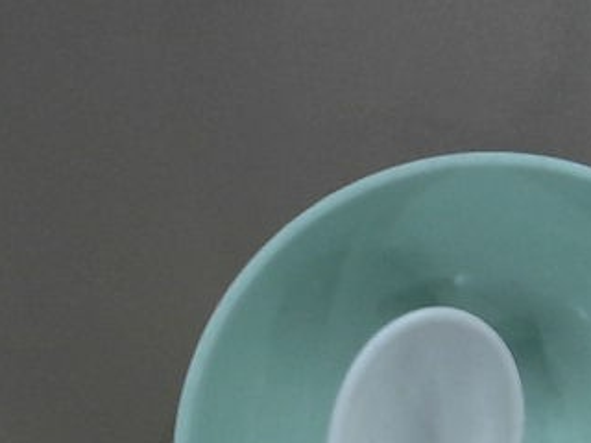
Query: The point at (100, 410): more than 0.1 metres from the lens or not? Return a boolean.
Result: true
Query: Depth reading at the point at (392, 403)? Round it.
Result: 0.16 metres
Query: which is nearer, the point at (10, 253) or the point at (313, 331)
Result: the point at (313, 331)
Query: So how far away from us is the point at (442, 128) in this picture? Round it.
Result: 0.24 metres
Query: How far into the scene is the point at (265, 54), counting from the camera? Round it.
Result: 0.25 metres
